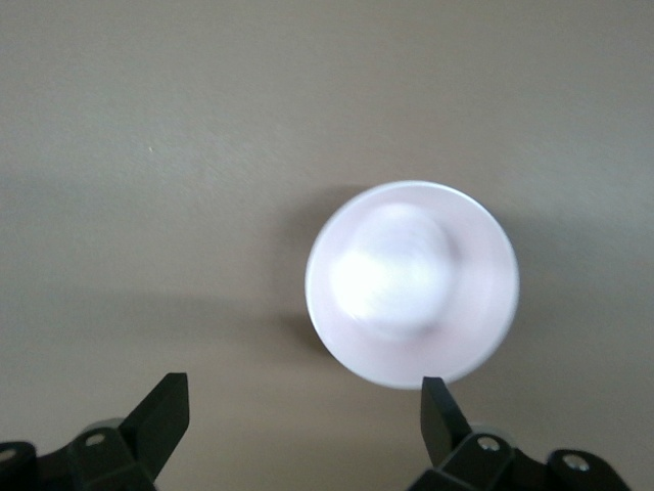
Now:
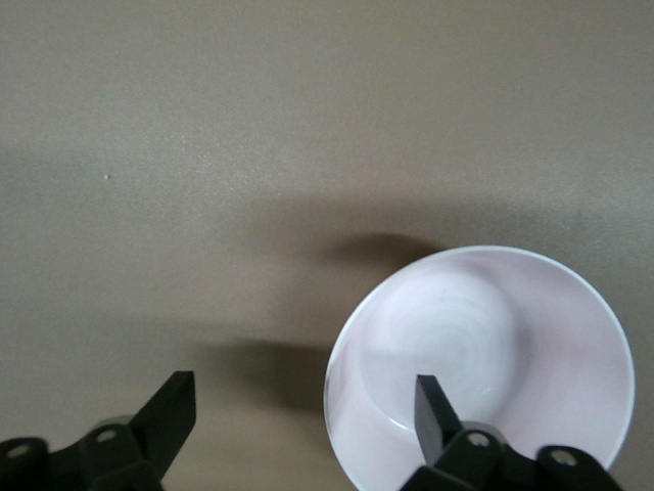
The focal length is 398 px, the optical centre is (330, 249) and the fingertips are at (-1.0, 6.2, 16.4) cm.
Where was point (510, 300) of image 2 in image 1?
[441, 227]
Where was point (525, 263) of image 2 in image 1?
[444, 197]
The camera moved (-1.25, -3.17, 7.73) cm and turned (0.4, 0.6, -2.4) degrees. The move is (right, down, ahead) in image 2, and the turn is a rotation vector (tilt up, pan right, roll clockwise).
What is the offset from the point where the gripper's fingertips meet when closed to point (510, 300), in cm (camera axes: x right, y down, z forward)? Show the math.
Same point in image 1: (441, 227)
Lens distortion: small
Without the rotation = (441, 227) rotated by (-0.4, -0.6, 2.4) degrees = (437, 234)
Shift in x = 437 - 510 = -73 px
Pixels from centre = 437 - 330 = 107 px
Depth = (focal length * move right - pixels from centre * move ahead) / shift = (398 * (-1.25) - 107 * 7.73) / (-73) = (-497.5 - 827.11) / (-73) = -1324.61 / (-73) = 18.1 cm
Right of the camera = (x - centre x) * depth / focal length = (510 - 330) * 18.1 / 398 = 8.2 cm
Down from the camera = (y - centre y) * depth / focal length = (300 - 249) * 18.1 / 398 = 2.3 cm
From the fingertips = (right, down, depth) - fingertips = (8.2, 2.3, 18.1) - (-1.0, 6.2, 16.4) = (9.2, -3.9, 1.7) cm
Between the fingers? no
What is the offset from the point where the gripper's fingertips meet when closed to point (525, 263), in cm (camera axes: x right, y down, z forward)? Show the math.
Same point in image 1: (444, 197)
Lens distortion: small
Without the rotation = (444, 197) rotated by (-0.4, -0.6, 2.4) degrees = (441, 205)
Shift in x = 441 - 525 = -84 px
Pixels from centre = 441 - 330 = 111 px
Depth = (focal length * move right - pixels from centre * move ahead) / shift = (398 * (-1.25) - 111 * 7.73) / (-84) = (-497.5 - 858.03) / (-84) = -1355.53 / (-84) = 16.1 cm
Right of the camera = (x - centre x) * depth / focal length = (525 - 330) * 16.1 / 398 = 7.9 cm
Down from the camera = (y - centre y) * depth / focal length = (263 - 249) * 16.1 / 398 = 0.6 cm
From the fingertips = (right, down, depth) - fingertips = (7.9, 0.6, 16.1) - (-1.0, 6.2, 16.4) = (8.9, -5.6, -0.3) cm
Between the fingers? no
